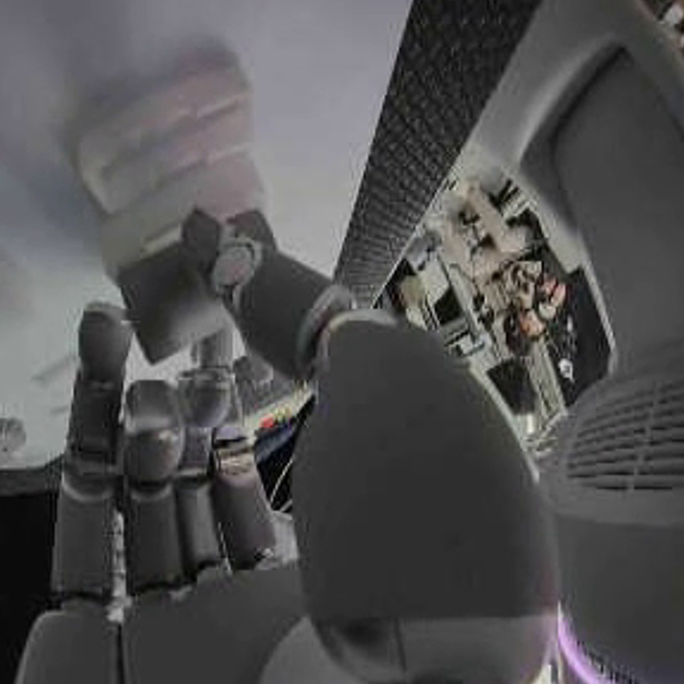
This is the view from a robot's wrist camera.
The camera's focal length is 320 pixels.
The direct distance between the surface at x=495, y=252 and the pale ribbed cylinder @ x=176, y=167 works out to 237 centimeters.
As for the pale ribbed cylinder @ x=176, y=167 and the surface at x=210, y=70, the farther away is the pale ribbed cylinder @ x=176, y=167.
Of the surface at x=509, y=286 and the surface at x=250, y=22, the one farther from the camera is the surface at x=509, y=286.
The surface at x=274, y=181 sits 14 centimeters from the camera.
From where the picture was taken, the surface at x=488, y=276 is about 247 centimeters away.
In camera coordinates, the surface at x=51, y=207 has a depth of 8 centimeters.
